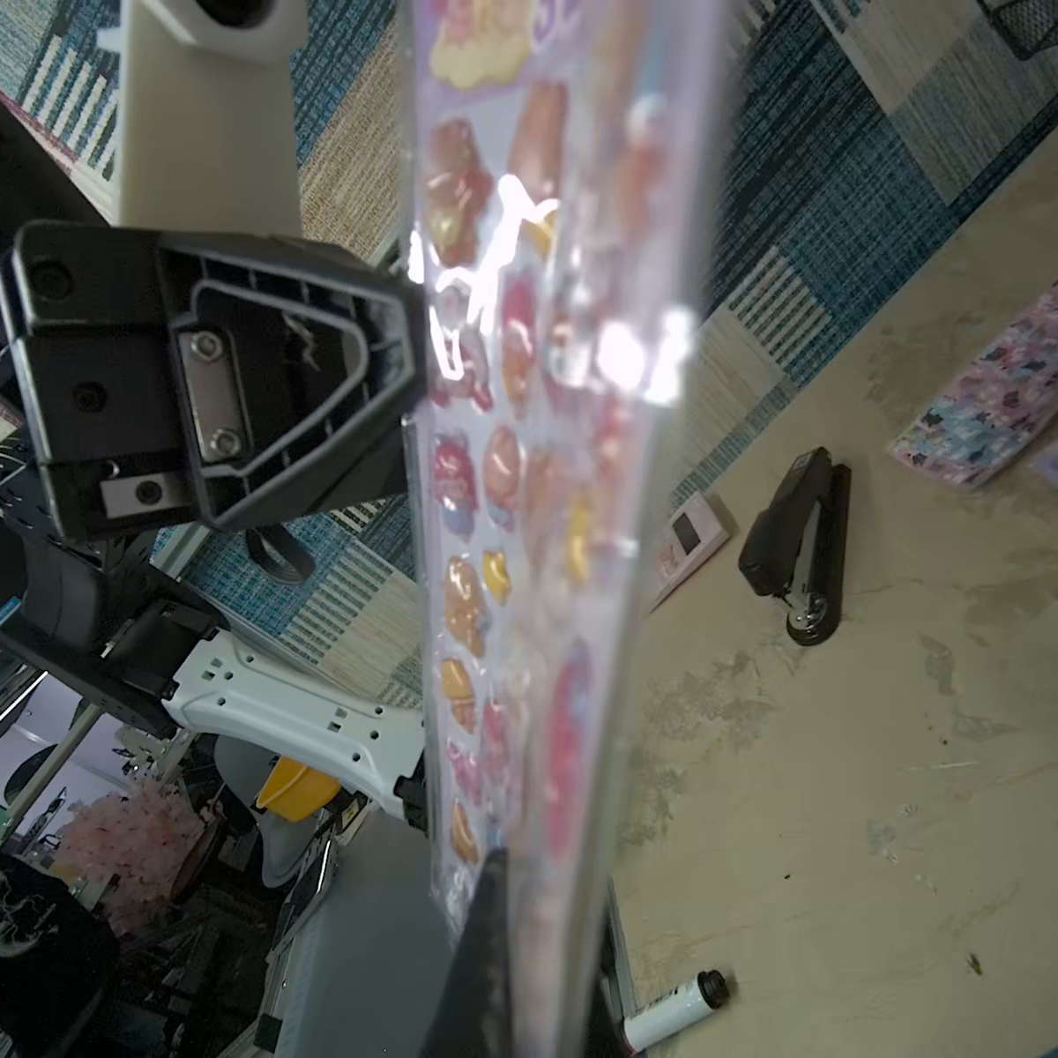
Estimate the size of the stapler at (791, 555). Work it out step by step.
True size ≈ 13.0 cm
Edge pixels: (786, 630), (799, 456)
Apparent size = sqrt((799 - 786)^2 + (630 - 456)^2) = 174 px
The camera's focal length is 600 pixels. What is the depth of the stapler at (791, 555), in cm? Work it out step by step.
Depth = focal length * true size / apparent size = 600 * 13.0 / 174 = 44.8 cm
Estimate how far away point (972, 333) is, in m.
0.46
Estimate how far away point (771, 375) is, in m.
0.66
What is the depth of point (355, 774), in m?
0.42
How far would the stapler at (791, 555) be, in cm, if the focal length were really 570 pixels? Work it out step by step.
Depth = focal length * true size / apparent size = 570 * 13.0 / 174 = 42.6 cm
